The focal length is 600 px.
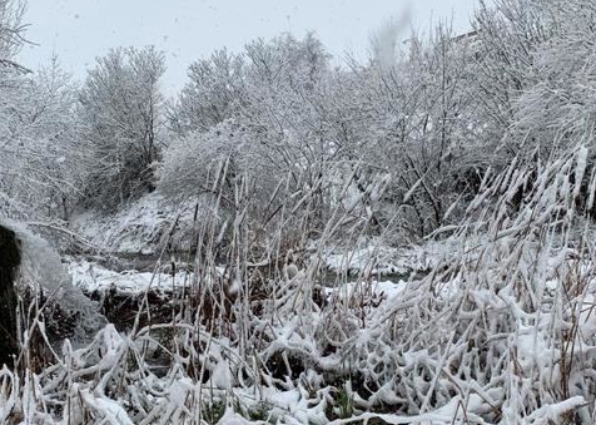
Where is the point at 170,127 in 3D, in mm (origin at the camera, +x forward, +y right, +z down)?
(24092, -5040, -3356)

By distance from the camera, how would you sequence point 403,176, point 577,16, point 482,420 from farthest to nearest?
1. point 403,176
2. point 577,16
3. point 482,420

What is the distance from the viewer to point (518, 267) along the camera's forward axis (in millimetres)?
2574

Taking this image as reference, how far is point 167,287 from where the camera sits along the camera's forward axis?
6.18 meters

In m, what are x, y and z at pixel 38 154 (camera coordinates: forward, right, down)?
(10.30, -4.42, -0.97)

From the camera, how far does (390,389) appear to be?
8.80 feet

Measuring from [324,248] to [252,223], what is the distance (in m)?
0.76

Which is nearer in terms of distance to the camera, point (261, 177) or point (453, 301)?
point (453, 301)

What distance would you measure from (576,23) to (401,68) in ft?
15.9

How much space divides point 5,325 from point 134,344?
2350 mm

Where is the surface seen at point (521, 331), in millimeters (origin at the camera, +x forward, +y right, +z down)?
(2156, 807, 430)

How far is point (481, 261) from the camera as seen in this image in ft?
8.81

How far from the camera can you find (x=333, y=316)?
310 cm

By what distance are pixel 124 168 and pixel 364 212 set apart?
21612 mm

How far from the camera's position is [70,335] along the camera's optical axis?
16.5ft

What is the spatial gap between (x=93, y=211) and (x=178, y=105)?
212 inches

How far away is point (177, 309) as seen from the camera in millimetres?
4303

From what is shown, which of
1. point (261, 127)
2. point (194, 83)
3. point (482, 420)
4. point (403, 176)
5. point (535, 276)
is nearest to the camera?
point (482, 420)

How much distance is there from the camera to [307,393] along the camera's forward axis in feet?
8.73

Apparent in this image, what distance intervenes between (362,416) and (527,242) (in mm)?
1167

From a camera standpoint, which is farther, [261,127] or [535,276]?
[261,127]

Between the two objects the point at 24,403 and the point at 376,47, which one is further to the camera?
the point at 376,47

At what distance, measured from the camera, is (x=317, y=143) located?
16.6 metres
